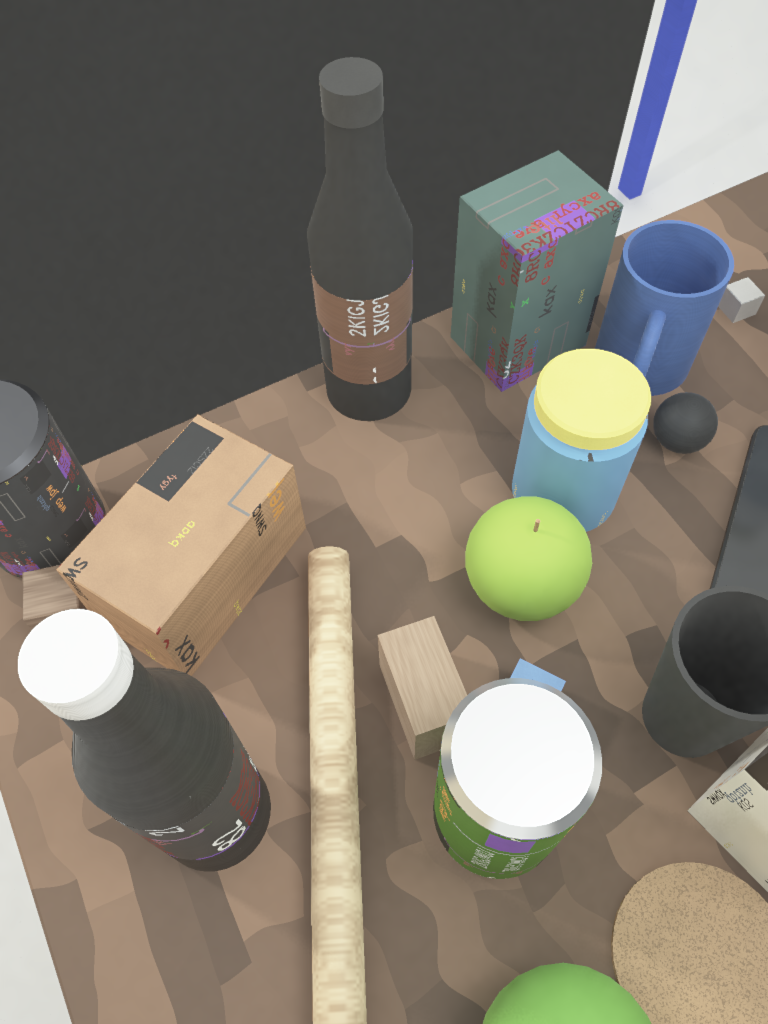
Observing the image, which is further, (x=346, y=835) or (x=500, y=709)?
(x=346, y=835)

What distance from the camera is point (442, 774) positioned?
0.354 metres

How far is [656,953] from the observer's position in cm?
41.5

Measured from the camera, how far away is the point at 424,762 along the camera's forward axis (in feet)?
1.535

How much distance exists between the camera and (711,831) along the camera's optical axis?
442 millimetres

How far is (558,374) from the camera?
0.467 meters

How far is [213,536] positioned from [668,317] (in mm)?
305

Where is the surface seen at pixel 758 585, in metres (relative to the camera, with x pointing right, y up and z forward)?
(0.223, -0.044, 0.508)

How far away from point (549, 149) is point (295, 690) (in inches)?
32.21

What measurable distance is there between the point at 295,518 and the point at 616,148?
2.728 feet

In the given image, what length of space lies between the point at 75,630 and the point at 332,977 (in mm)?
233

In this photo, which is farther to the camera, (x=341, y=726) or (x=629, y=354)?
(x=629, y=354)

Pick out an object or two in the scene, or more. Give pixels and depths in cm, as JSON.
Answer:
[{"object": "ball", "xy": [685, 423], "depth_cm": 53.6}, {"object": "bottle", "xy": [361, 251], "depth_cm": 46.0}]

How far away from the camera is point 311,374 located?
1.994 feet

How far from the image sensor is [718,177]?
1861 mm

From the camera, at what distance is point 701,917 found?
422mm

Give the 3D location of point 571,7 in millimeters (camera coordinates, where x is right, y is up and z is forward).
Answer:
(197, 529, 896)
